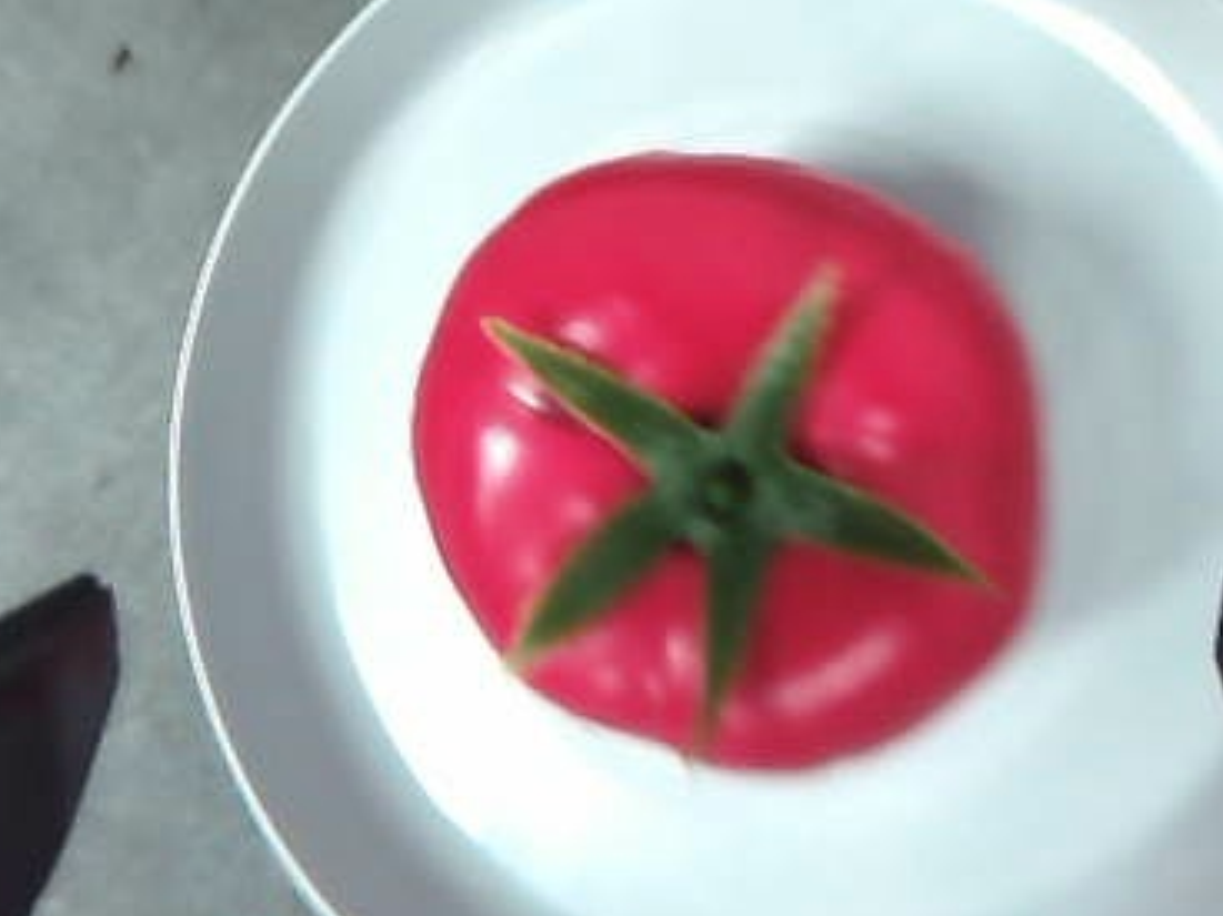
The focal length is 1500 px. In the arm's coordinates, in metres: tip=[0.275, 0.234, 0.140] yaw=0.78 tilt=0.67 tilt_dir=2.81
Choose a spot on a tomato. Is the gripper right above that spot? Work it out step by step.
Tomato: pixel (731, 458)
Where the gripper would land: (810, 614)
Error right in the picture ≈ -0.007 m
Error up in the picture ≈ 0.017 m
Picture right, in the arm's axes = (cos(yaw), sin(yaw)) = (cos(0.78), sin(0.78)) = (0.711, 0.703)
Picture up, in the arm's axes = (-sin(yaw), cos(yaw)) = (-0.703, 0.711)
Move = error right * picture right + error up * picture up = -0.007 * (0.711, 0.703) + 0.017 * (-0.703, 0.711) = (-0.017, 0.007) m
Target = tip + move = (0.275, 0.234) + (-0.017, 0.007) = (0.258, 0.241) m
Length of the move = sqrt((-0.017)^2 + 0.007^2) = 0.018 m
Lined up (within 0.02 m)? 0.018 < 0.02, so yes
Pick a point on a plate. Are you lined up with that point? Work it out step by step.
Plate: pixel (258, 331)
Where the gripper would land: (810, 614)
Error right in the picture ≈ -0.103 m
Error up in the picture ≈ 0.044 m
Picture right, in the arm's axes = (cos(yaw), sin(yaw)) = (cos(0.78), sin(0.78)) = (0.711, 0.703)
Picture up, in the arm's axes = (-sin(yaw), cos(yaw)) = (-0.703, 0.711)
Move = error right * picture right + error up * picture up = -0.103 * (0.711, 0.703) + 0.044 * (-0.703, 0.711) = (-0.104, -0.041) m
Target = tip + move = (0.275, 0.234) + (-0.104, -0.041) = (0.171, 0.193) m
Length of the move = sqrt((-0.104)^2 + (-0.041)^2) = 0.112 m
Lined up (within 0.02 m)? 0.112 >= 0.02, so no
